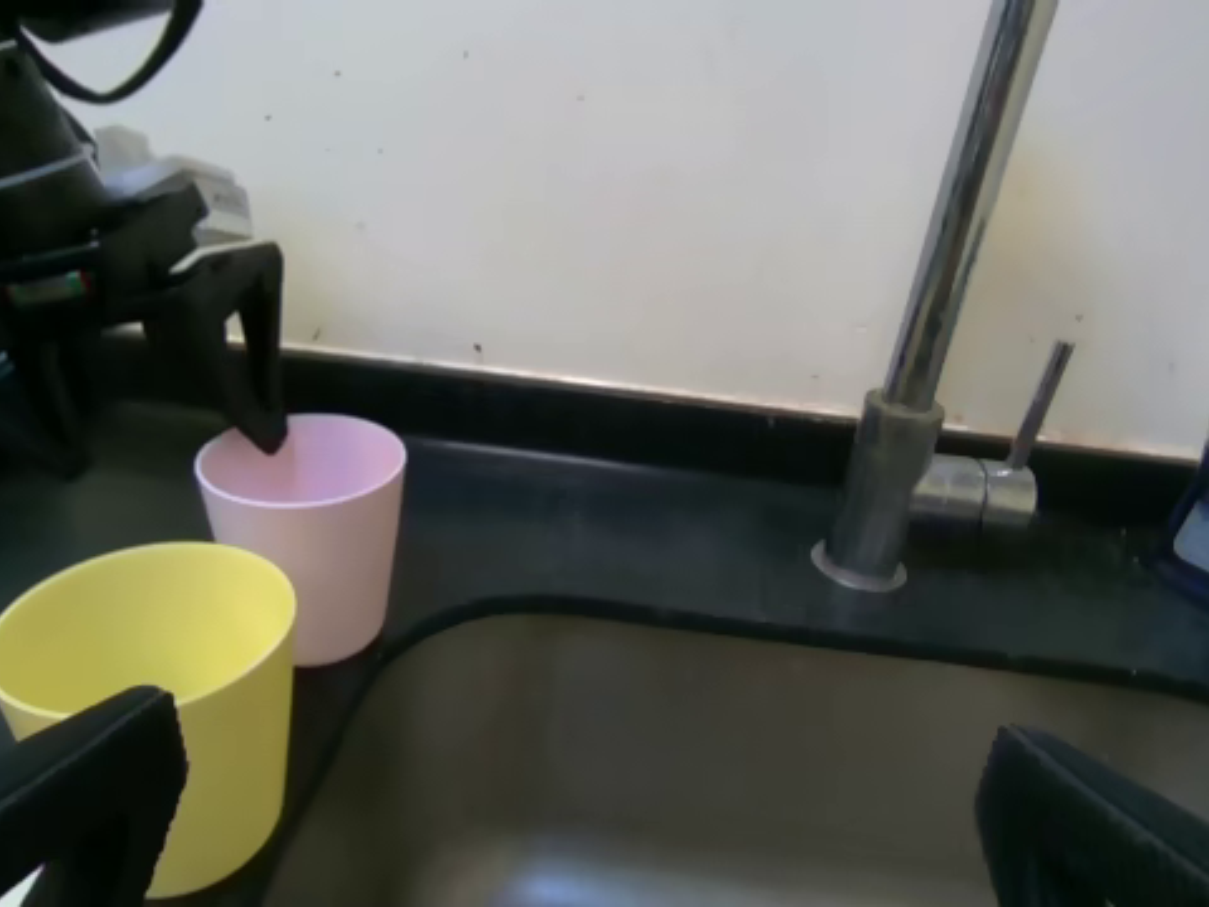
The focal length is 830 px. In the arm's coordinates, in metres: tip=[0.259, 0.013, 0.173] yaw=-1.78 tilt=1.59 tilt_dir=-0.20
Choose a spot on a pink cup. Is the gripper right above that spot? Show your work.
Pink cup: pixel (306, 527)
Spot straight below the gripper: below the picture
Gap right in the picture ≈ -0.101 m
Gap up in the picture ≈ 0.188 m
Picture right, in the arm's axes = (cos(yaw), sin(yaw)) = (cos(-1.78), sin(-1.78)) = (-0.208, -0.978)
Picture up, in the arm's axes = (-sin(yaw), cos(yaw)) = (0.978, -0.208)
Move = gap right × picture right + gap up × picture up = -0.101 × (-0.208, -0.978) + 0.188 × (0.978, -0.208) = (0.205, 0.060) m
Target = tip + move = (0.259, 0.013) + (0.205, 0.060) = (0.464, 0.073) m
Length of the move = √(0.205² + 0.060²) = 0.214 m
Lined up (within 0.02 m)? 0.214 ≥ 0.02, so no
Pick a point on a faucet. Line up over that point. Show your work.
Faucet: pixel (938, 328)
Spot straight below the gripper: below the picture
Gap right in the picture ≈ 0.165 m
Gap up in the picture ≈ 0.310 m
Picture right, in the arm's axes = (cos(yaw), sin(yaw)) = (cos(-1.78), sin(-1.78)) = (-0.208, -0.978)
Picture up, in the arm's axes = (-sin(yaw), cos(yaw)) = (0.978, -0.208)
Move = gap right × picture right + gap up × picture up = 0.165 × (-0.208, -0.978) + 0.310 × (0.978, -0.208) = (0.269, -0.226) m
Target = tip + move = (0.259, 0.013) + (0.269, -0.226) = (0.528, -0.213) m
Length of the move = √(0.269² + (-0.226)²) = 0.351 m
Lined up before the move (within 0.02 m)? 0.351 ≥ 0.02, so no
